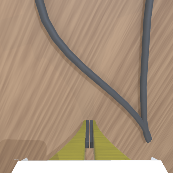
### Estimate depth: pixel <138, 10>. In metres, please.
0.109m

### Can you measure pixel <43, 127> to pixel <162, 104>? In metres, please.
0.110m

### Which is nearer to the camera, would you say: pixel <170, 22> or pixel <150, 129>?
Pixel <170, 22>

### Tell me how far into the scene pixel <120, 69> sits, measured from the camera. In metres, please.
0.119m

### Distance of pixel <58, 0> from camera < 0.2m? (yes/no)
Yes

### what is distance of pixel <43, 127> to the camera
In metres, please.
0.121m

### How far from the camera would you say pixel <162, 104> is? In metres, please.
0.136m

